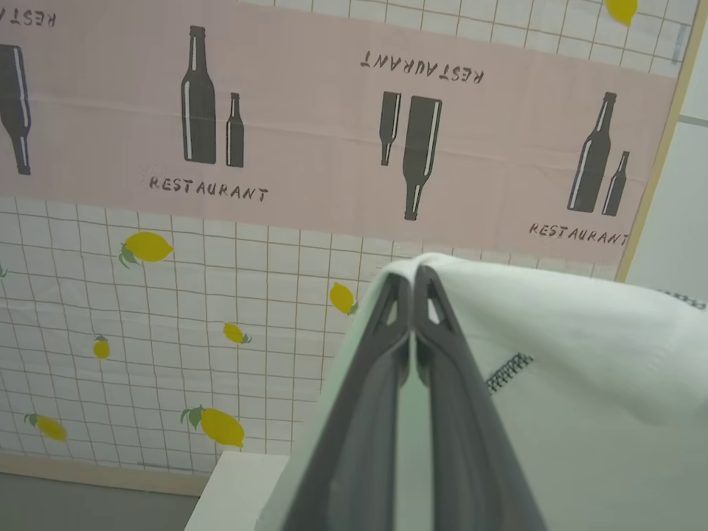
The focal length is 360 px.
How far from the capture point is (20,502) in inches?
29.53

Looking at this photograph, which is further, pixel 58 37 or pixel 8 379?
pixel 8 379

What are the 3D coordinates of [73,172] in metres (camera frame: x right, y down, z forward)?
(-0.406, -0.136, 0.562)

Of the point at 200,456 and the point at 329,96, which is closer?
the point at 329,96

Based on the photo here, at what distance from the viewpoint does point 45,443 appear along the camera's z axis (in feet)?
2.479

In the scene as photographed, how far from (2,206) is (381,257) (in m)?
0.579

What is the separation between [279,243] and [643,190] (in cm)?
57.2

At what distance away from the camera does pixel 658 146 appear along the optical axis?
48.5cm

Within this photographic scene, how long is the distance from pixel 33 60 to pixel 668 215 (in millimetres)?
1119

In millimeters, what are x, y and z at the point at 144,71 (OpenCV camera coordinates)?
(-281, -261, 506)

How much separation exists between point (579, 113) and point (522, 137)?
0.087 metres

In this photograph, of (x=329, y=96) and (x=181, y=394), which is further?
(x=181, y=394)

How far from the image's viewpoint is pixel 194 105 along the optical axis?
0.518 m

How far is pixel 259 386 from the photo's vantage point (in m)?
0.675

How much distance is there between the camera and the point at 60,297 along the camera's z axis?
63.8 centimetres

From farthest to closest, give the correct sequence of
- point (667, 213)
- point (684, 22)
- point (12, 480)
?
1. point (12, 480)
2. point (667, 213)
3. point (684, 22)

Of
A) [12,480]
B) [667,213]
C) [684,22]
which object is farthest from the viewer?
[12,480]

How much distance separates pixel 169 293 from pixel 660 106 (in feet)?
2.637

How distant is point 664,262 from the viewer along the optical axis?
717 millimetres

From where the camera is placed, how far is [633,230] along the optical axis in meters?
0.530

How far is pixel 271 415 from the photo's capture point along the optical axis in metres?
0.696

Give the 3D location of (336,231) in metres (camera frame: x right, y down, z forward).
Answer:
(-0.026, -0.053, 0.567)

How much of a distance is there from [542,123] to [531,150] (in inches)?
1.55
